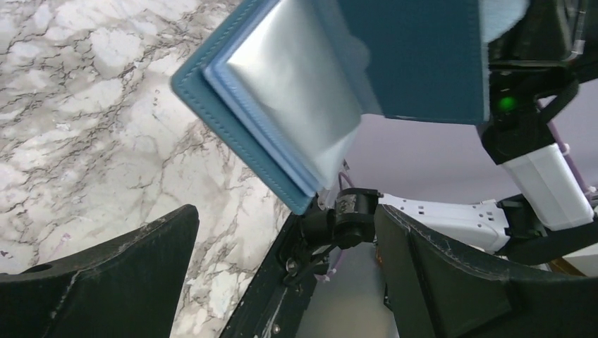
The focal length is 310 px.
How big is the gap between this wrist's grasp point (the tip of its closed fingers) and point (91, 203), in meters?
0.227

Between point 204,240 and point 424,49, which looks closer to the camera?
point 424,49

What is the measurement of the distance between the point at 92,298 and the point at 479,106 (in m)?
0.158

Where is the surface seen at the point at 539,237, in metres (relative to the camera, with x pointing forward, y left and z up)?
(0.426, -0.335, -0.092)

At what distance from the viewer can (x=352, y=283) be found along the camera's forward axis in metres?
0.682

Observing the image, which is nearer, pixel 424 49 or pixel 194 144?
pixel 424 49

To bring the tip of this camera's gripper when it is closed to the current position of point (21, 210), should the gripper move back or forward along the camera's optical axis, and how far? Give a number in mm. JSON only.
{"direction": "forward", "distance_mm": 86}

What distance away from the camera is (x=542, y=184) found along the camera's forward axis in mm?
358

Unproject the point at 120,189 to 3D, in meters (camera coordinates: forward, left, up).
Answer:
(0.304, 0.182, -0.016)

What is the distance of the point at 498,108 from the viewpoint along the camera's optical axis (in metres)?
0.291

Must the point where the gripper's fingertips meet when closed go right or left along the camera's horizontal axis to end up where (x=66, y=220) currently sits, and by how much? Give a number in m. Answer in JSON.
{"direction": "left", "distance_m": 0.193}

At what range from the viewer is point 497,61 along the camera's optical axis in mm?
194

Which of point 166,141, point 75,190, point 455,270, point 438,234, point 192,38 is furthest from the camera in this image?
point 192,38

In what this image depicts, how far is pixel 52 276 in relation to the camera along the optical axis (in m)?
0.063

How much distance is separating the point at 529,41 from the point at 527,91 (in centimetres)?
14.0

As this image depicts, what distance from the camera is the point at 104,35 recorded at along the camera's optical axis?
1.095 feet

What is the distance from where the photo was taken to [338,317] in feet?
1.951

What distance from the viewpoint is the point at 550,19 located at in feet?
0.507

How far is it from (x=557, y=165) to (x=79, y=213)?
486mm

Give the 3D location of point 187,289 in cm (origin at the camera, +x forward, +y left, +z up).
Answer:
(33.7, 12.7, -12.9)

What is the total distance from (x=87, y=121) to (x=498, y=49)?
13.63 inches

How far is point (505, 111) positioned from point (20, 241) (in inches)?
16.81

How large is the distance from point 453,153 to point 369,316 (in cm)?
43.0

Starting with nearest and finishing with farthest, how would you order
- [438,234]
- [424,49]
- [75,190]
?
[438,234], [424,49], [75,190]

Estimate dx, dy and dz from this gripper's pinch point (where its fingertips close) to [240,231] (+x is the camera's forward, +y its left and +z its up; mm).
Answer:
(282, 80, -64)

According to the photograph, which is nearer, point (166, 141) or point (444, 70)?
point (444, 70)

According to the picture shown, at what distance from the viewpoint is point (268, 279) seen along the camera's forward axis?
1.488 feet
